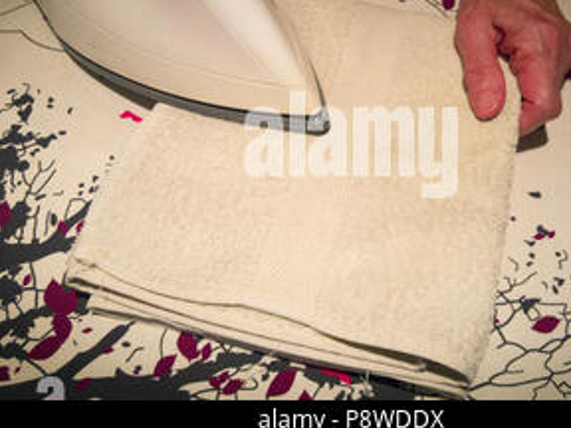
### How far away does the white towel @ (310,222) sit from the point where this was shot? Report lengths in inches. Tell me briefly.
13.0 in or so.

